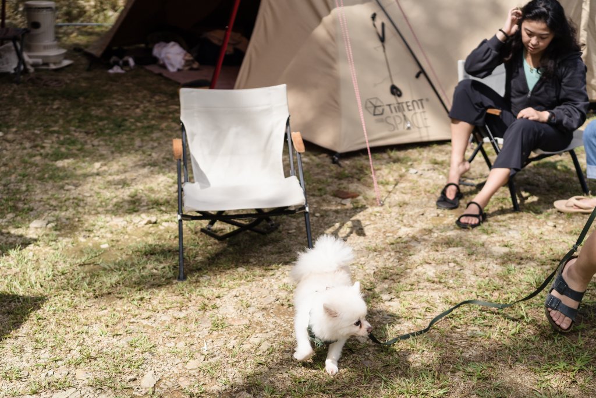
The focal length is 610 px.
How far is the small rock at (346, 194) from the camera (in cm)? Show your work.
Edge pixels: (333, 192), (359, 195)
True size: about 19.7 cm
Size in the image = sqrt((359 - 333)^2 + (195 - 192)^2) = 26 px
Depth = focal length * true size / size in the image = 610 * 19.7 / 26 = 462.2 cm
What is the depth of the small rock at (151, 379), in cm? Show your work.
Edge pixels: (154, 371), (143, 388)
True size: about 9.0 cm
Size in the image = sqrt((154 - 143)^2 + (388 - 371)^2) = 20 px
Depth = focal length * true size / size in the image = 610 * 9.0 / 20 = 274.5 cm
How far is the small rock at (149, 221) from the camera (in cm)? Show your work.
Edge pixels: (139, 222), (157, 219)
True size: about 12.2 cm
Size in the image = sqrt((157 - 139)^2 + (222 - 219)^2) = 18 px
Depth = focal length * true size / size in the image = 610 * 12.2 / 18 = 413.4 cm
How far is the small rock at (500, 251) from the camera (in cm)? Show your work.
Edge pixels: (490, 249), (510, 251)
True size: about 12.1 cm
Size in the image = sqrt((510 - 490)^2 + (251 - 249)^2) = 20 px
Depth = focal length * true size / size in the image = 610 * 12.1 / 20 = 369.1 cm
